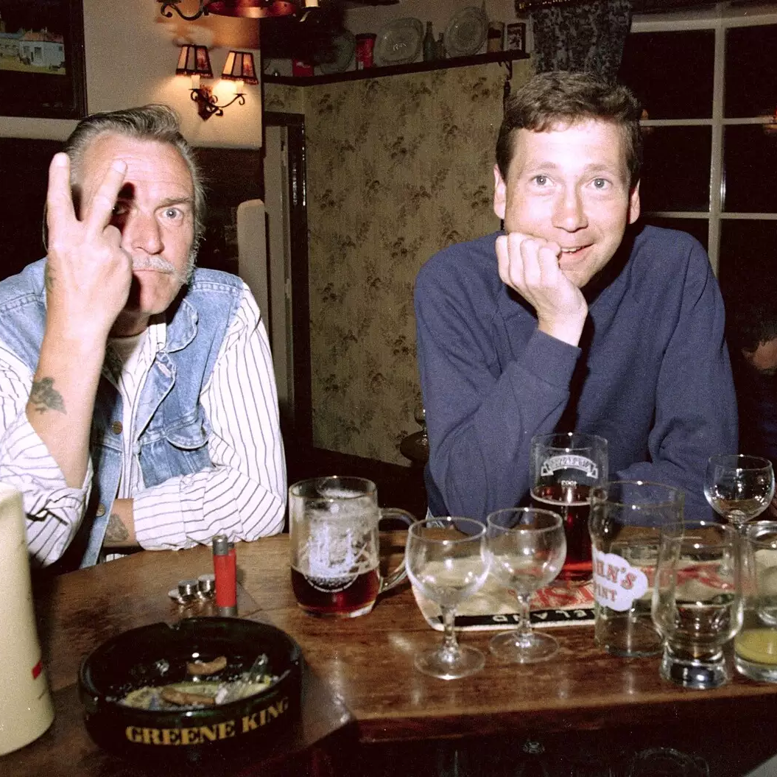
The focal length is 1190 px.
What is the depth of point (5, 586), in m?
0.853
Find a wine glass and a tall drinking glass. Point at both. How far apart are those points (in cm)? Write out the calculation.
Wine glass: pixel (447, 585), depth ≈ 98.7 cm
Tall drinking glass: pixel (630, 560), depth ≈ 100.9 cm
Gap across the image ≈ 15.6 cm
Depth gap = 100.9 - 98.7 = 2.2 cm
Total distance = sqrt(gap across the image^2 + depth gap^2) = sqrt(15.6^2 + 2.2^2) = 15.8 cm
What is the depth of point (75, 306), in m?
1.163
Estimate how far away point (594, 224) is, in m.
1.380
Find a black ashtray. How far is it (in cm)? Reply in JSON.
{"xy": [199, 724], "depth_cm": 83.2}
